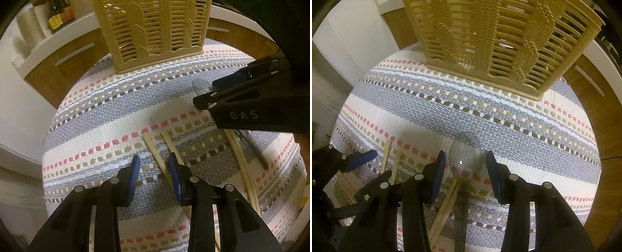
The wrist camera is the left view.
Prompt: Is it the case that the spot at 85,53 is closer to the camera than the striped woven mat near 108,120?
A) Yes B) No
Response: B

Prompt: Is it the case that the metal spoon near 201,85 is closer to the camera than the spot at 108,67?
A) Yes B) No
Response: A

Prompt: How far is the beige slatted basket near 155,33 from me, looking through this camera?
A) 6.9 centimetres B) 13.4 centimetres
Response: B

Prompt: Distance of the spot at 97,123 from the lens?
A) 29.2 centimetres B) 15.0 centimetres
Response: B

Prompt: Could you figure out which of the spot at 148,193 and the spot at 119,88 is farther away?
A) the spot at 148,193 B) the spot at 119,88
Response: B

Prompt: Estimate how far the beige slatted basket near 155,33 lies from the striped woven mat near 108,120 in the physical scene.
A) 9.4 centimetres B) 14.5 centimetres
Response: B

